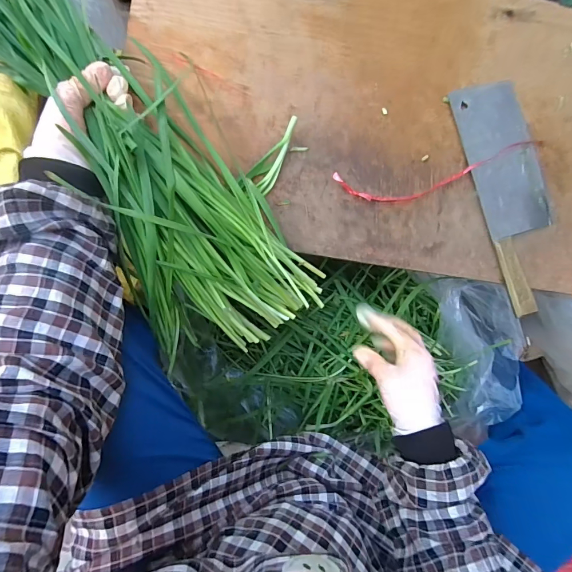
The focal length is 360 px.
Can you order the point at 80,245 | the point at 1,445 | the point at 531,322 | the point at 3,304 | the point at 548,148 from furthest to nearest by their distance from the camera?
the point at 531,322 > the point at 548,148 > the point at 80,245 > the point at 3,304 > the point at 1,445

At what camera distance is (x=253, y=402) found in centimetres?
55.2

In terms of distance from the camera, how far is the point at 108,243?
0.343 metres

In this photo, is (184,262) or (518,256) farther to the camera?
(518,256)

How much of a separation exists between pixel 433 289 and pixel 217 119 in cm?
40.9

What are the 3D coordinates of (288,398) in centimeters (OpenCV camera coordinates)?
(0.4, 17.9, 56.7)

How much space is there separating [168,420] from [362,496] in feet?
0.847

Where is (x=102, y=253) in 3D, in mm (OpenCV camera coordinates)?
(-166, -29, 325)

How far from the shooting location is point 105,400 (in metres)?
0.303

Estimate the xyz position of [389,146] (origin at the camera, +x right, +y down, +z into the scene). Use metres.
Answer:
(0.128, -0.172, 0.443)

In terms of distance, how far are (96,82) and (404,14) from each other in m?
0.376

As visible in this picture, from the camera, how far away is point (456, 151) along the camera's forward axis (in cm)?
45.4

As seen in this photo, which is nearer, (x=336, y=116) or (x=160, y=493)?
(x=160, y=493)

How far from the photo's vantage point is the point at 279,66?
1.406 ft

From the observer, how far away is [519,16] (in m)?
0.475

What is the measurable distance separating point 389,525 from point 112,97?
1.699 feet

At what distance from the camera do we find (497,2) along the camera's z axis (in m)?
0.470

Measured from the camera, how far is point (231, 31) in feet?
1.392

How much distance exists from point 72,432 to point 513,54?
64.9 cm

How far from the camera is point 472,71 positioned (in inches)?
18.24

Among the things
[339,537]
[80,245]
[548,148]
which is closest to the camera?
[80,245]

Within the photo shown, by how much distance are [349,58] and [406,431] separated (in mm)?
434

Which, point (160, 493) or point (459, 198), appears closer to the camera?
point (160, 493)
